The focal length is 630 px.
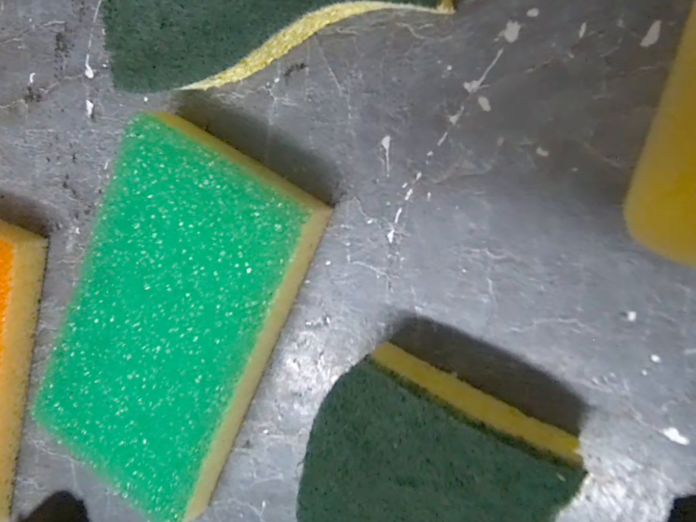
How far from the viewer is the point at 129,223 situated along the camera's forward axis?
0.207 m

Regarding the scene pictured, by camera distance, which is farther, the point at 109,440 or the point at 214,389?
the point at 109,440

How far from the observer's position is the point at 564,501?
16.6 cm

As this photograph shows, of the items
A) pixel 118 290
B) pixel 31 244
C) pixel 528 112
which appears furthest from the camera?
pixel 31 244

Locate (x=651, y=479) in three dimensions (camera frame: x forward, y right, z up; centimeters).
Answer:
(17.8, 8.4, -5.5)

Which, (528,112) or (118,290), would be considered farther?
(118,290)

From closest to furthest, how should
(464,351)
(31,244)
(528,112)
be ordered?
1. (528,112)
2. (464,351)
3. (31,244)

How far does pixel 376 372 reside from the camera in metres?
0.182

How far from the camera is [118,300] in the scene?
21.5 centimetres

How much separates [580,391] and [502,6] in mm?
105

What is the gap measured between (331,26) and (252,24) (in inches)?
1.07

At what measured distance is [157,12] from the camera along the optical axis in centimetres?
18.9

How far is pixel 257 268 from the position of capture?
0.631 feet

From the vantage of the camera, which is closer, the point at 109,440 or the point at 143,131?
the point at 143,131

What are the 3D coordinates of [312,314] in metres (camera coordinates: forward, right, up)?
(0.211, -0.011, -0.015)

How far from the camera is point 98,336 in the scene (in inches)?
8.68

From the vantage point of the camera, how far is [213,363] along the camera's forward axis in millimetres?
204

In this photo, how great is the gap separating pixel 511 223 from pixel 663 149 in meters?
0.051

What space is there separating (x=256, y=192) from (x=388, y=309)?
53 mm

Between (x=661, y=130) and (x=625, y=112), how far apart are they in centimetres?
2.6

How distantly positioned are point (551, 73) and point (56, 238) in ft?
0.630

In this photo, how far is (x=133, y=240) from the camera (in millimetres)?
208

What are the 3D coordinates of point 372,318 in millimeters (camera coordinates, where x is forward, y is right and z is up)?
(203, 8, -16)
